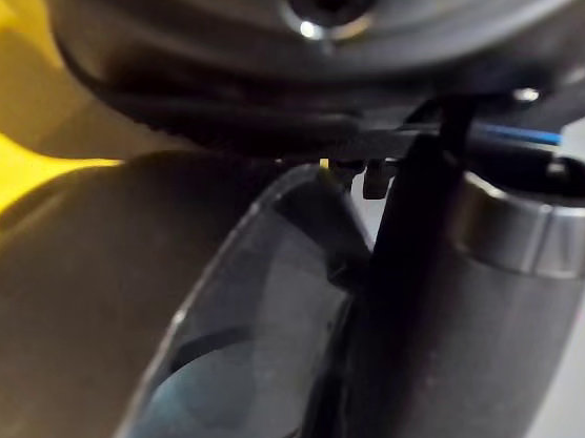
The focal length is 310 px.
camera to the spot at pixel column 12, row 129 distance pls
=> The estimated depth of the spot at pixel column 12, row 129 from the camera is 11.1 centimetres.
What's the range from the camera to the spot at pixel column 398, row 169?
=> The spot at pixel column 398, row 169 sits 6.0 centimetres from the camera.
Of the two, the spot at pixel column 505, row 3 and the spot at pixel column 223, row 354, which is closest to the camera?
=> Of the spot at pixel column 505, row 3 and the spot at pixel column 223, row 354, the one in front from the camera's view is the spot at pixel column 505, row 3.
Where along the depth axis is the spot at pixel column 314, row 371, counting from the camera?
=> From the viewpoint of this photo, the spot at pixel column 314, row 371 is 9.5 centimetres away.
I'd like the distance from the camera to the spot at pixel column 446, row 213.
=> The camera's distance to the spot at pixel column 446, row 213 comes out to 4.5 centimetres.
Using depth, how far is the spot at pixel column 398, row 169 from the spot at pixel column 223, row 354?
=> The straight-line distance between the spot at pixel column 398, row 169 and the spot at pixel column 223, row 354 is 7.3 centimetres.
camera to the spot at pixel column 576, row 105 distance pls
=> The depth of the spot at pixel column 576, row 105 is 4.8 centimetres.
